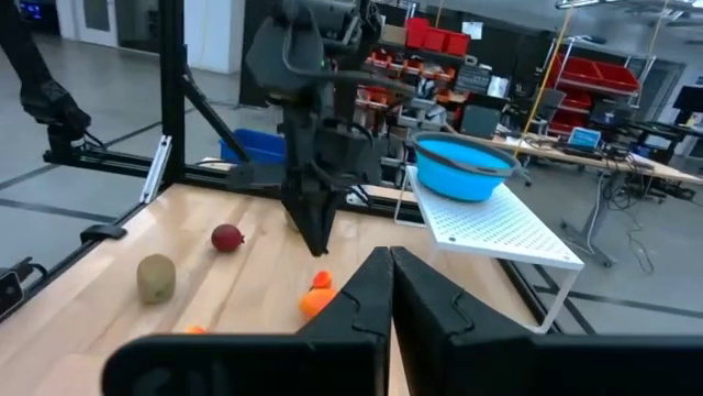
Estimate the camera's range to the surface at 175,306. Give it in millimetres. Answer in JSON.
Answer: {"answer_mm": 472}
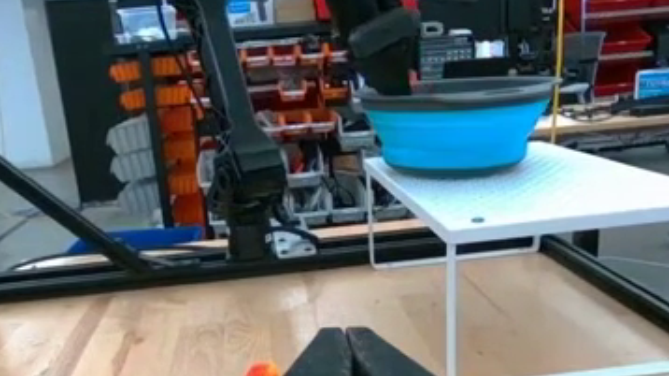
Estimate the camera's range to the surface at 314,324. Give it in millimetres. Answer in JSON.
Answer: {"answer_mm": 606}
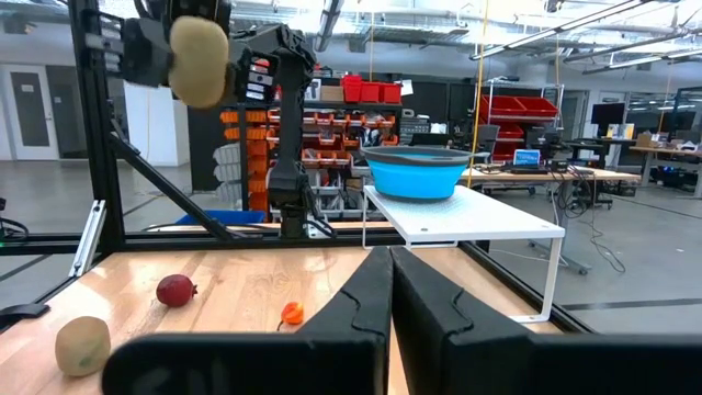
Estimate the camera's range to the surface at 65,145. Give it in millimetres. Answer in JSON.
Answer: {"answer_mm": 4640}
